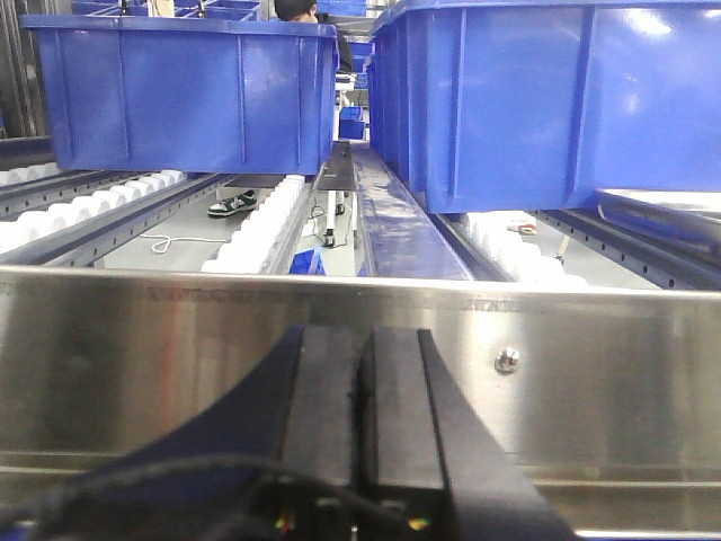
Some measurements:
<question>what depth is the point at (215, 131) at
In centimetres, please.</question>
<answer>66.4</answer>
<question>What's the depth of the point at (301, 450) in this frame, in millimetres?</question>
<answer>74</answer>
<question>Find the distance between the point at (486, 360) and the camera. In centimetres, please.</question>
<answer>19.8</answer>
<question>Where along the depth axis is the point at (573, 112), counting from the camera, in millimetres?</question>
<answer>433</answer>
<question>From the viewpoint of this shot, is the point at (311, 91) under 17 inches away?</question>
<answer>no</answer>
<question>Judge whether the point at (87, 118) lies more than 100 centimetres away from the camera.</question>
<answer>no</answer>
